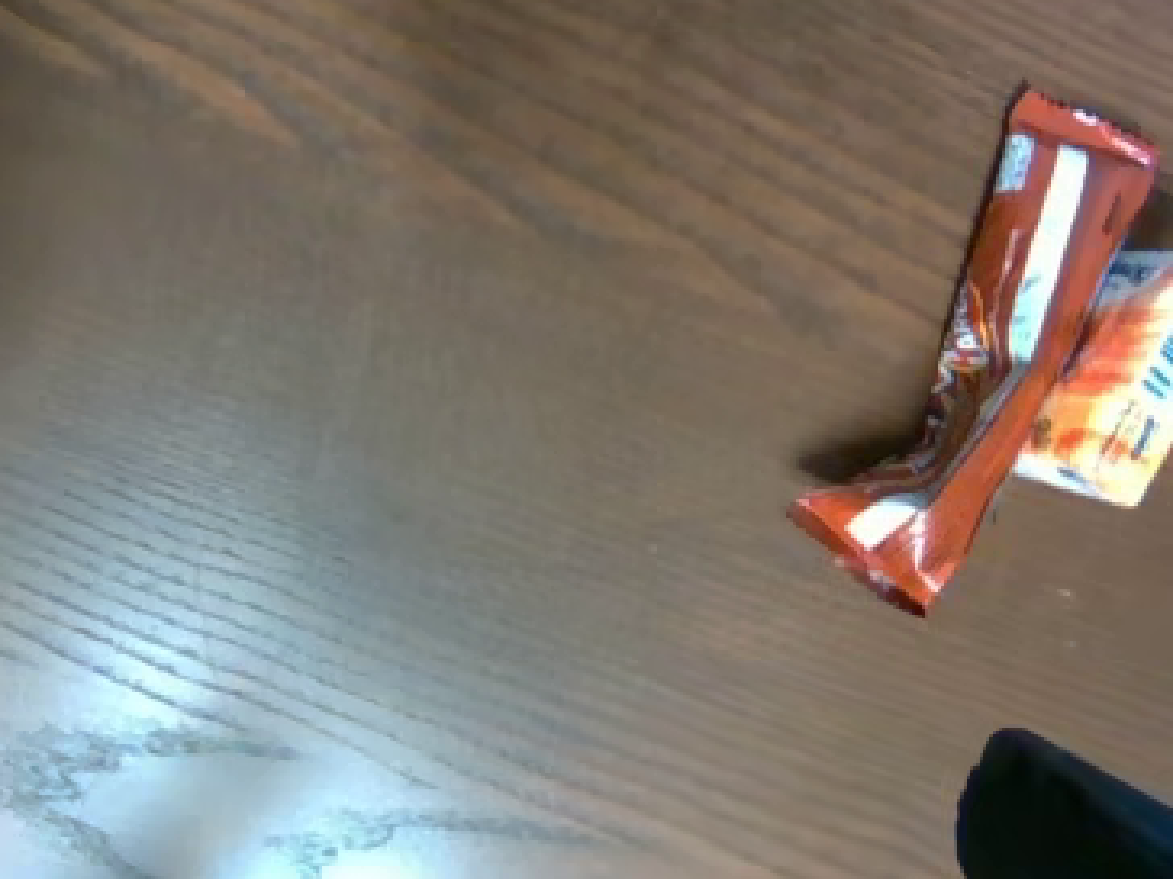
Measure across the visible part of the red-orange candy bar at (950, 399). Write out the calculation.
Real size ≈ 17.0 cm
Edge pixels: (855, 573), (1104, 122)
Apparent size = √((1104 - 855)² + (573 - 122)²) = 515 px
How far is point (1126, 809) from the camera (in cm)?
7.5
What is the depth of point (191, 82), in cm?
32.0
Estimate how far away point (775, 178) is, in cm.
33.6
